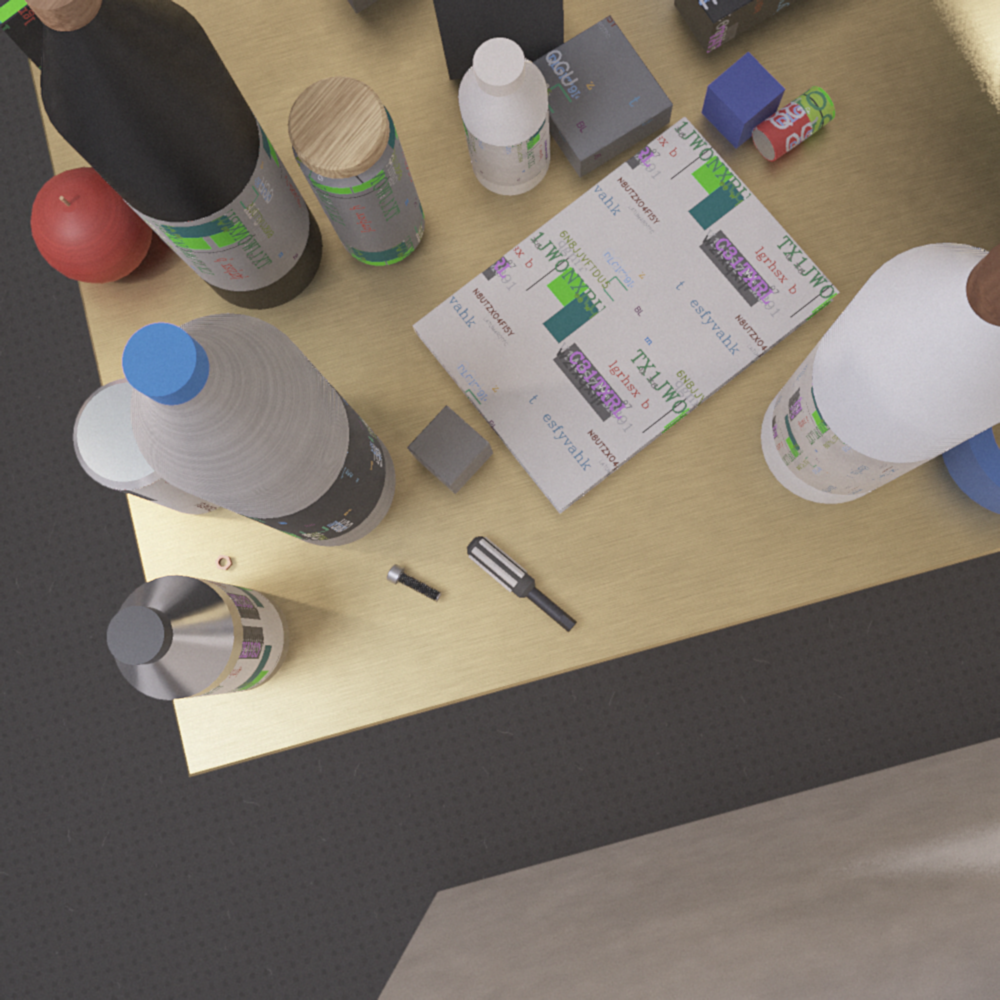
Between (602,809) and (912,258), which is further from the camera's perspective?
(602,809)

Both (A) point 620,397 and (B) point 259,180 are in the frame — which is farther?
(A) point 620,397

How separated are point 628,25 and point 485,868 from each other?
1161 mm

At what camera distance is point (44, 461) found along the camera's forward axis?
1667mm

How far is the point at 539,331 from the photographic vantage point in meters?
0.72

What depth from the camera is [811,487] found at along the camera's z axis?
0.68m

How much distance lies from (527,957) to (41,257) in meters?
1.30

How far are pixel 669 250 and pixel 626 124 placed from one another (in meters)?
0.09

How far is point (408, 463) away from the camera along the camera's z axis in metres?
0.73

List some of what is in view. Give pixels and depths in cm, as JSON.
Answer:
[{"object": "bottle", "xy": [197, 638], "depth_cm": 58.3}]

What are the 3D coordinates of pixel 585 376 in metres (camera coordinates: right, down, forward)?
(0.056, -0.082, 0.716)

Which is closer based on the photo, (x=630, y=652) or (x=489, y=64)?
(x=489, y=64)

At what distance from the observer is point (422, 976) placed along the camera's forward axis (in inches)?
43.37

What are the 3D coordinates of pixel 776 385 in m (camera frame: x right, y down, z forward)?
(0.185, -0.077, 0.724)

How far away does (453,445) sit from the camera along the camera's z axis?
694 millimetres

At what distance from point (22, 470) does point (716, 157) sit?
4.260 feet

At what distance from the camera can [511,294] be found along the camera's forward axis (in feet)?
2.39

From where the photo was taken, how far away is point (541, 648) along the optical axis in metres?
0.71
